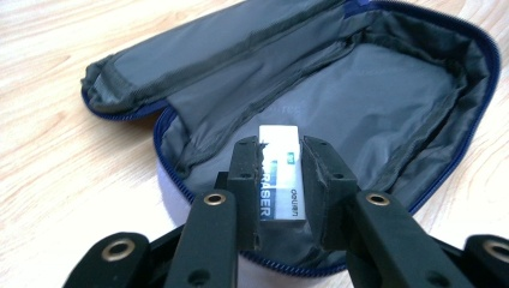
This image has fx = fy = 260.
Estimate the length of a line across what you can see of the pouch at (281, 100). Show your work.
Real size ~ 23.5 cm
Edges: (81, 91), (484, 110)
Size in pixels = sqrt((484 - 81)**2 + (110 - 91)**2) = 403 px
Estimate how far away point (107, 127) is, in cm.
17.8
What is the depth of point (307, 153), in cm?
9.8
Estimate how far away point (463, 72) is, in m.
0.18
